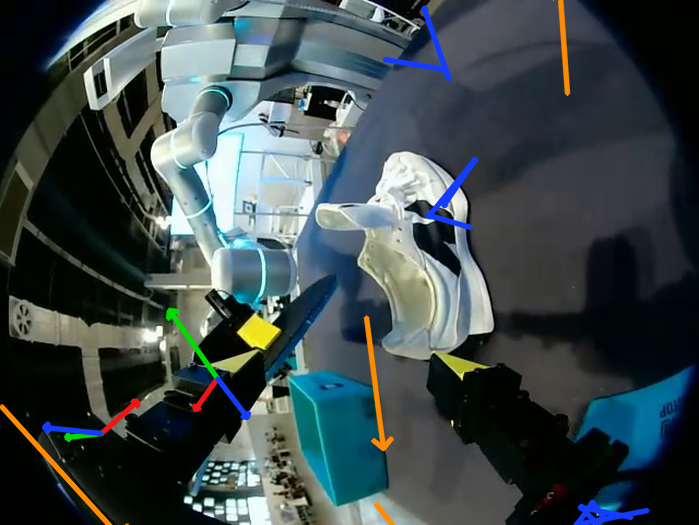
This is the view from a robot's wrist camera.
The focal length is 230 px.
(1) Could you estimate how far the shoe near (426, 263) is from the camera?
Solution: 0.214 m
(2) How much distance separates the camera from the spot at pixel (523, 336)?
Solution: 0.181 m
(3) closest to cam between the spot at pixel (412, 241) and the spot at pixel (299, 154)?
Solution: the spot at pixel (412, 241)
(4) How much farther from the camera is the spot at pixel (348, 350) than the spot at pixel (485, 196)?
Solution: 0.357 m
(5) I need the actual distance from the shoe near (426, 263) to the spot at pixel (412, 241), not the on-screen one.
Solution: 0.027 m
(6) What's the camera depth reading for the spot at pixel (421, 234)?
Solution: 0.232 m
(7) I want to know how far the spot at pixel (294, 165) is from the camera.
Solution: 3.311 m
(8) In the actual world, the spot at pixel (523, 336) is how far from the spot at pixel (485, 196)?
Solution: 0.163 m
